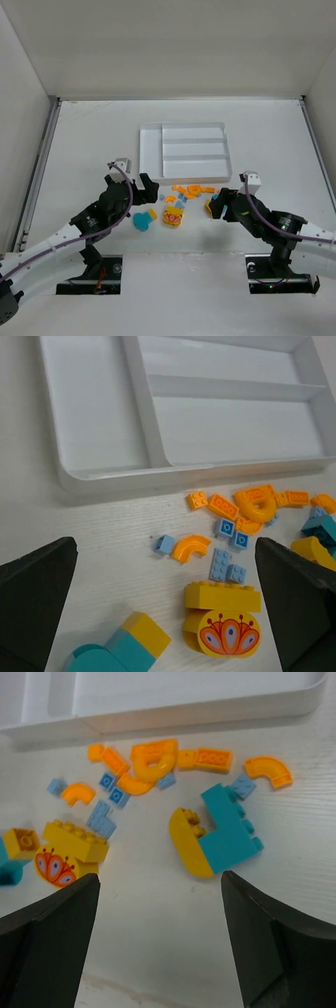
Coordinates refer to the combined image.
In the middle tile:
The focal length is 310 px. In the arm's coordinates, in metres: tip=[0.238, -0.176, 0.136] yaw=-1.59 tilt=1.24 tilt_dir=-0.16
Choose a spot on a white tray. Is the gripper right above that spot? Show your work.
White tray: at (87, 397)
Where the gripper would land: (116, 575)
Error right in the image ~ -0.042 m
Error up in the image ~ 0.168 m
Image right, in the arm's axes = (cos(yaw), sin(yaw)) = (cos(-1.59), sin(-1.59)) = (-0.019, -1.000)
Image up, in the arm's axes = (-sin(yaw), cos(yaw)) = (1.000, -0.019)
Move = error right * image right + error up * image up = -0.042 * (-0.019, -1.000) + 0.168 * (1.000, -0.019) = (0.169, 0.039) m
Target = tip + move = (0.238, -0.176) + (0.169, 0.039) = (0.407, -0.137) m
Length of the move = sqrt(0.169**2 + 0.039**2) = 0.173 m
Lined up (within 0.02 m)? 0.173 >= 0.02, so no
